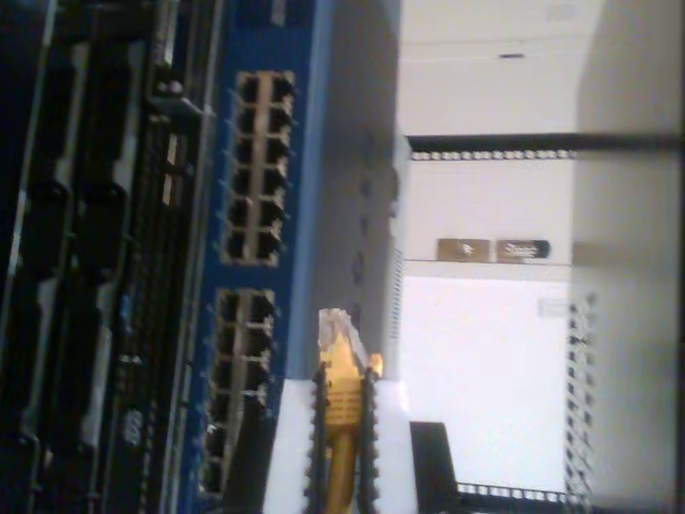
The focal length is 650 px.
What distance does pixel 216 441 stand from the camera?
27.9cm

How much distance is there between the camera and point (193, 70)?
0.963ft

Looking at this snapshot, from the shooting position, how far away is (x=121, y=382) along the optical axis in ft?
0.91

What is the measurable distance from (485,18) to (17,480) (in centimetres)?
290.6

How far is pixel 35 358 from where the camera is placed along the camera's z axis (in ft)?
0.94

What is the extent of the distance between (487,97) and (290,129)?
2.78 m

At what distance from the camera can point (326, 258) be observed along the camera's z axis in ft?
1.07

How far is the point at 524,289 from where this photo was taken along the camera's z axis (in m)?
2.74

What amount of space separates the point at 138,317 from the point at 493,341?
2.41 meters

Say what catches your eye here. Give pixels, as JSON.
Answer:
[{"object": "yellow-orange cable", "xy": [343, 429]}]

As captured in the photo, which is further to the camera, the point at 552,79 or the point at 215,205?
the point at 552,79

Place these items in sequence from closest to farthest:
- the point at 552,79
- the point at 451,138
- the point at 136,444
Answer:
the point at 136,444, the point at 451,138, the point at 552,79

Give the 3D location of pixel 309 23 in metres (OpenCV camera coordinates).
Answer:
(-0.019, -0.107, 0.304)

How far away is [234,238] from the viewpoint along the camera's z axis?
29.0cm

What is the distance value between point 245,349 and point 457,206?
108.07 inches

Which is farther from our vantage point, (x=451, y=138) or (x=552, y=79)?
(x=552, y=79)

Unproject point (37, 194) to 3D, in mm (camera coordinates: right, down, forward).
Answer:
(-144, -28, 304)

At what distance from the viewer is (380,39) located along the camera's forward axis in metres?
0.42
